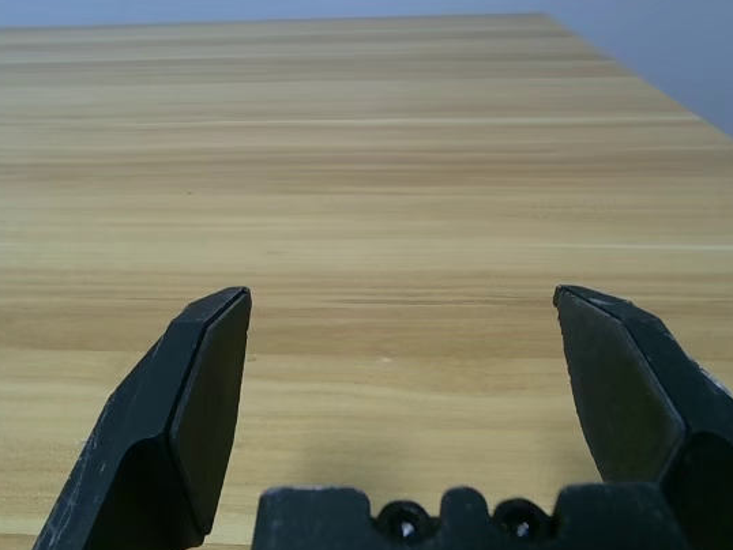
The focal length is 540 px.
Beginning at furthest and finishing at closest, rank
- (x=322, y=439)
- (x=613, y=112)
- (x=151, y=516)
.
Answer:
(x=613, y=112) → (x=322, y=439) → (x=151, y=516)

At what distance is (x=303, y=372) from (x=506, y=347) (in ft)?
0.283

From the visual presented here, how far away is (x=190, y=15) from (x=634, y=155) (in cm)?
55.9

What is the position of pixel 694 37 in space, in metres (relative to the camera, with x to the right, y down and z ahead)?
(0.384, -0.279, 0.642)

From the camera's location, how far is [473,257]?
286mm

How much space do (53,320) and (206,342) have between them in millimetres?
183

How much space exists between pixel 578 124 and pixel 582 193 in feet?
0.403

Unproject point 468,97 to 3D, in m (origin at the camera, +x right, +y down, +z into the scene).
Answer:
(0.093, -0.163, 0.498)

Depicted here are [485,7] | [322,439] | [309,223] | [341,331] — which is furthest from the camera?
[485,7]

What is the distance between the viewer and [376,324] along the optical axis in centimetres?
24.1

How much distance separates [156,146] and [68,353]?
0.244 m

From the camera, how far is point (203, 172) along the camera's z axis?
0.384 m

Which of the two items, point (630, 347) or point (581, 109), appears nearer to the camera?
point (630, 347)

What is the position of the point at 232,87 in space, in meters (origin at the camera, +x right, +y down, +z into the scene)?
(-0.131, -0.183, 0.521)

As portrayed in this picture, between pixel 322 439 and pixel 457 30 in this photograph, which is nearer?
pixel 322 439

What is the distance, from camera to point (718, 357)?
21.9cm

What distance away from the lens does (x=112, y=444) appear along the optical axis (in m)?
0.075

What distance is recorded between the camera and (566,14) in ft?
2.113

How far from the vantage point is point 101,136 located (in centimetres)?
43.7

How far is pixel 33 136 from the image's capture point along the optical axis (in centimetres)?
44.2

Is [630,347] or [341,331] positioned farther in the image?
[341,331]

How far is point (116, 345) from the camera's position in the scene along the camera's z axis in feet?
0.746

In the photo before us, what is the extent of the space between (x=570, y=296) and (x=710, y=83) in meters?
0.703
